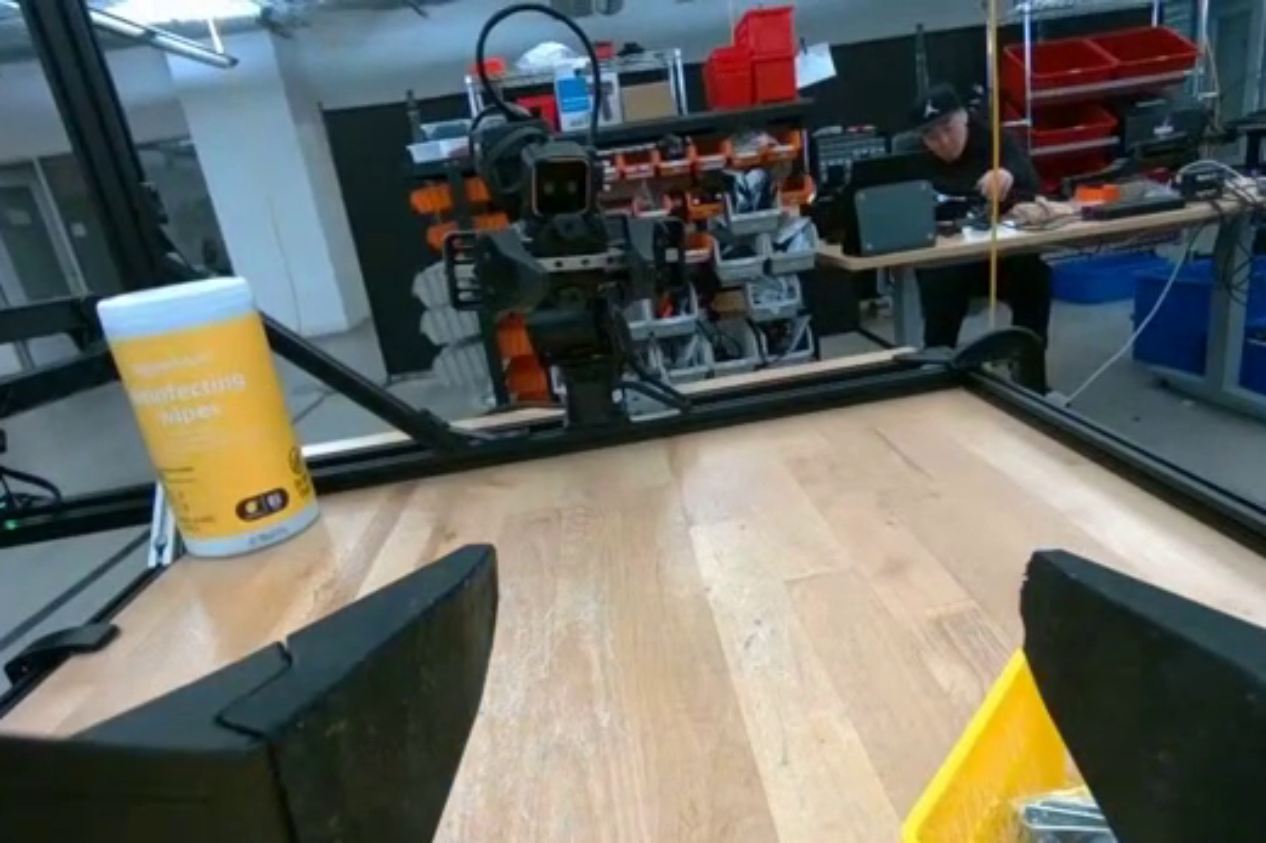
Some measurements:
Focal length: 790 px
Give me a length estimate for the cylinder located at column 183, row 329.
From one end to the other, the cylinder located at column 183, row 329 is roughly 0.209 m.

